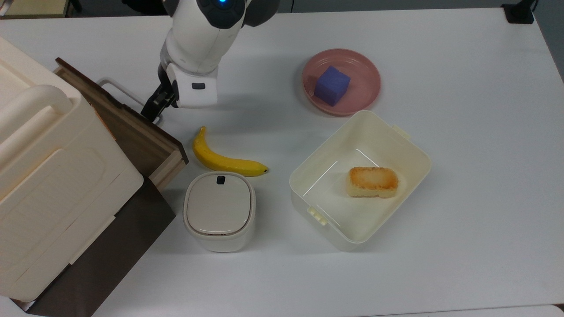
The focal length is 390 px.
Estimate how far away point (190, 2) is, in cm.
50.2
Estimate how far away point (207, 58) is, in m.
0.569
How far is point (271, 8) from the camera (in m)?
0.613
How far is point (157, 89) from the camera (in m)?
0.720
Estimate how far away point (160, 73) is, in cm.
66.8
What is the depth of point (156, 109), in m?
0.693
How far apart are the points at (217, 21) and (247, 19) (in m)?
0.130
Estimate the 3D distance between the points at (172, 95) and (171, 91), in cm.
3.7
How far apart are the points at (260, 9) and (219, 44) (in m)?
0.115
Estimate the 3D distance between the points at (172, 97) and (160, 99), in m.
0.034
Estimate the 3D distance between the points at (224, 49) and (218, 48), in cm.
1.4
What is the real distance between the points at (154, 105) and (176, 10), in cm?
19.0
